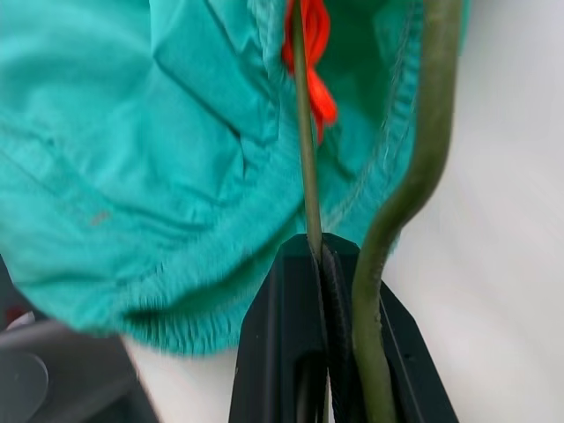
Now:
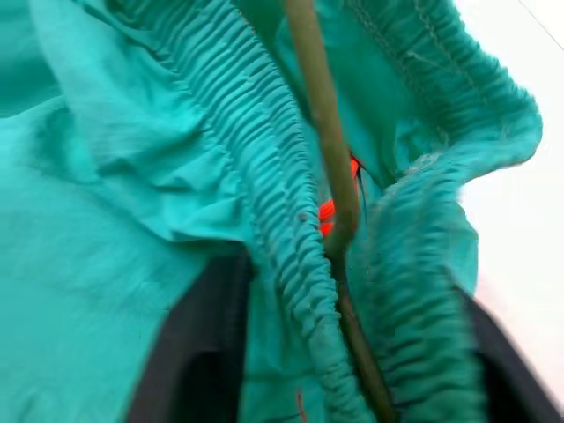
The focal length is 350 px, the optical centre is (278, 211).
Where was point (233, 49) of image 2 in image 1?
out of view
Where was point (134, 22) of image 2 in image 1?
out of view
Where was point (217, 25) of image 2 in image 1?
out of view
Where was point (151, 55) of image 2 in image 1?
out of view
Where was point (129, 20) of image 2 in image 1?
out of view
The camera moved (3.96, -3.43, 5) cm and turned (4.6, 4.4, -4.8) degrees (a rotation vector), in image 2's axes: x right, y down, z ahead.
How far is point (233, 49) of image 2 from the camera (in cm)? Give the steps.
In image 1: out of view, so can't triangulate
Depth by eye ≈ 8.3 cm
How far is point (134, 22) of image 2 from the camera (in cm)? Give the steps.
In image 1: out of view, so can't triangulate
Depth by eye ≈ 8.5 cm
